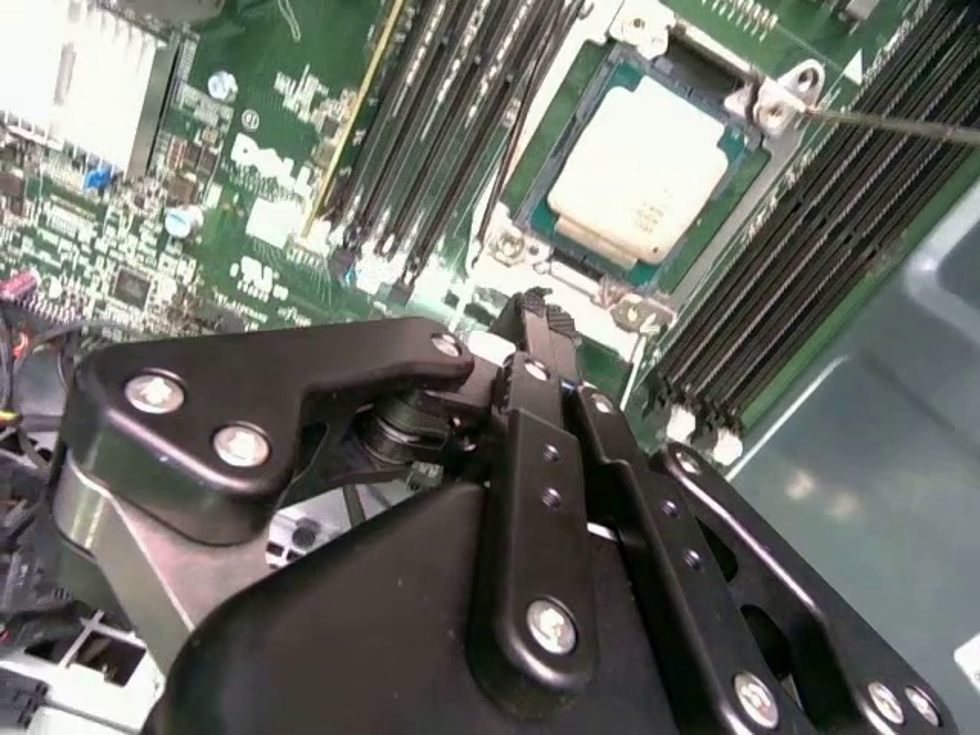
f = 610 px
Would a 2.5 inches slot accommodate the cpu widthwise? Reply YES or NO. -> YES.
